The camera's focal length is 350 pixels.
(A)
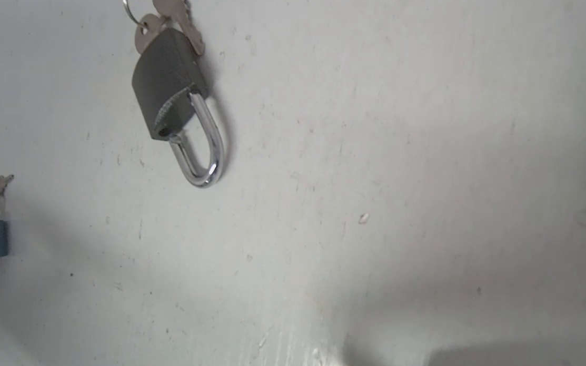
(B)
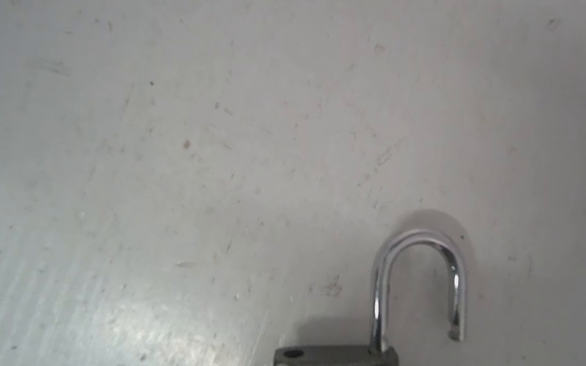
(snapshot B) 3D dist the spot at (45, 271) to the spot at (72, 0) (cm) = 7.4
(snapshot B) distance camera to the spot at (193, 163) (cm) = 10.4
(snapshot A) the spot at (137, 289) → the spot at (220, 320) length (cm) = 5.7
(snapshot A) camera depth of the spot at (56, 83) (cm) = 23.9
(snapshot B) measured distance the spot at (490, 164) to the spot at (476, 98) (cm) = 1.8
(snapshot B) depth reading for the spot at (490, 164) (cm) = 9.5
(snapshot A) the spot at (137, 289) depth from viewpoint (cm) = 17.2
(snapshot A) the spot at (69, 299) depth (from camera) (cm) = 21.2
